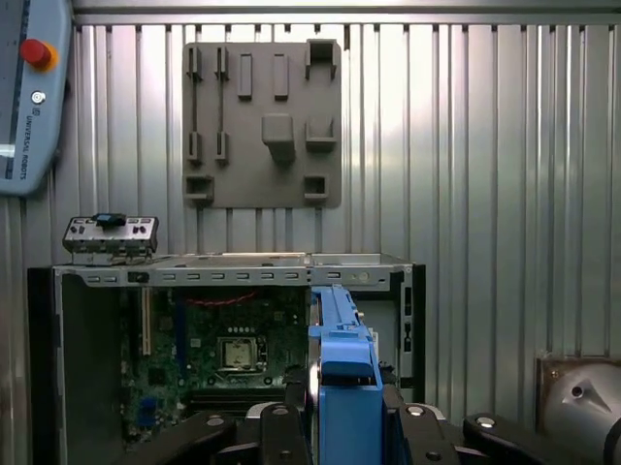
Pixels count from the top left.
Q: Please give distance of the disk @ (340, 339) from the pendant @ (30, 88). I need it in cm.
A: 53.5
Q: Say the depth of the pendant @ (30, 88). I need it in cm.
A: 47.1
Q: How far into the scene is point (479, 80), counting from the camera (cm)?
A: 51.4
